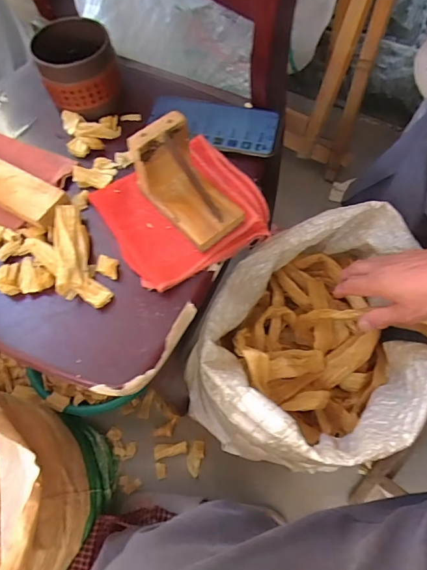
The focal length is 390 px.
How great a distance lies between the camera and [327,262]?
621 millimetres

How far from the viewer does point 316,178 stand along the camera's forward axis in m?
0.957

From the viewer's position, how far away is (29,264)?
0.401 m

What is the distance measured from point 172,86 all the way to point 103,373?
384 mm

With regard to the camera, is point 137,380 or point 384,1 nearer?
point 137,380

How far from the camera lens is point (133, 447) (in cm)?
73.1

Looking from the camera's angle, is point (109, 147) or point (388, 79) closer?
point (109, 147)

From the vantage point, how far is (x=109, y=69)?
45.9 cm

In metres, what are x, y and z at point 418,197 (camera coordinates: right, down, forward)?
(0.264, -0.112, 0.503)

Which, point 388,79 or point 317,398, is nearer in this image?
point 317,398

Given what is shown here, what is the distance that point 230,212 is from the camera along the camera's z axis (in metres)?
0.403

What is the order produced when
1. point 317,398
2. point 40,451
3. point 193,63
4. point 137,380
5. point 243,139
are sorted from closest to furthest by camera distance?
point 137,380 → point 243,139 → point 317,398 → point 40,451 → point 193,63

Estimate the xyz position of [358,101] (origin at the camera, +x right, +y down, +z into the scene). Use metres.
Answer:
(0.327, -0.413, 0.881)

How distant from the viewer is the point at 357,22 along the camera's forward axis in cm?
68.0

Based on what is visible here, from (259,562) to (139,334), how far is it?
0.204 m

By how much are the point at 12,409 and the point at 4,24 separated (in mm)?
668

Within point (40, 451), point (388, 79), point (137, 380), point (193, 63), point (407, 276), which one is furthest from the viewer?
point (388, 79)

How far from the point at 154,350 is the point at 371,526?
256 mm

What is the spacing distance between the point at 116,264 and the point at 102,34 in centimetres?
29.3

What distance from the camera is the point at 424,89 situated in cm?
64.1

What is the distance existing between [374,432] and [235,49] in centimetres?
63.1

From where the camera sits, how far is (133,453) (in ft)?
2.385

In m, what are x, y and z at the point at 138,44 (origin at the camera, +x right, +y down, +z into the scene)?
(-0.114, -0.365, 0.593)
